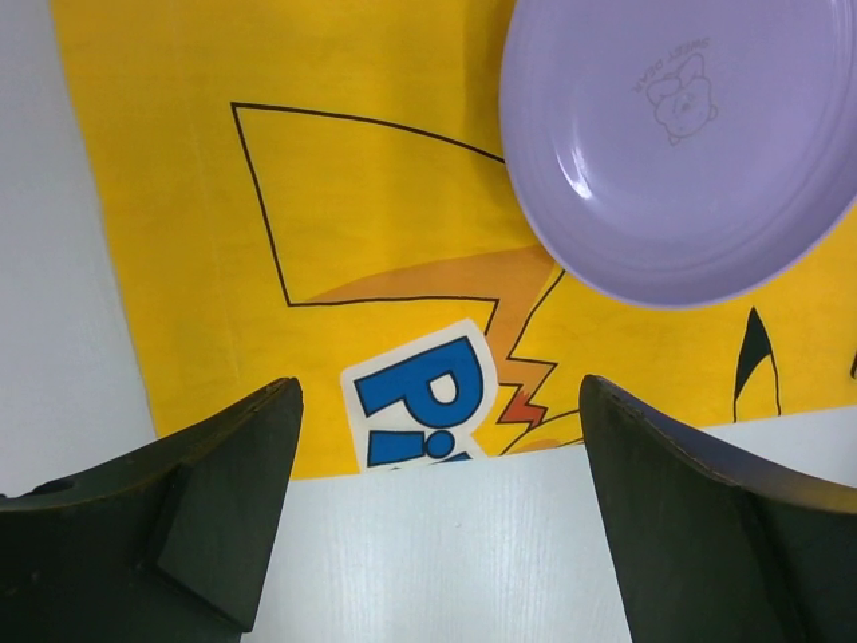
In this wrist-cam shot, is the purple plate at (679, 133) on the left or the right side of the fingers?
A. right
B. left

A. right

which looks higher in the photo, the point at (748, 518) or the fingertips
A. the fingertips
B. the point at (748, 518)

A. the fingertips

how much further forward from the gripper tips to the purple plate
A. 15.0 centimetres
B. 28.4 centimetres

A. 15.0 centimetres

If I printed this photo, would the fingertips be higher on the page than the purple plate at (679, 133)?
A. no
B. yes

A. no

